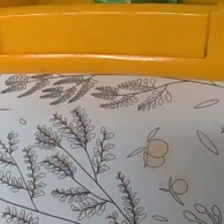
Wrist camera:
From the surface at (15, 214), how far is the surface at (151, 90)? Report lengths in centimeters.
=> 8.5cm
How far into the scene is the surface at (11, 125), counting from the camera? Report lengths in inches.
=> 8.8in
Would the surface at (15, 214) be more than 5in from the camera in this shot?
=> yes
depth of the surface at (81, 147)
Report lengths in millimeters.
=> 209mm
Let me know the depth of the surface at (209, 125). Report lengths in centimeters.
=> 20.0cm
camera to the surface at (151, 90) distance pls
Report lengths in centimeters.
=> 21.4cm
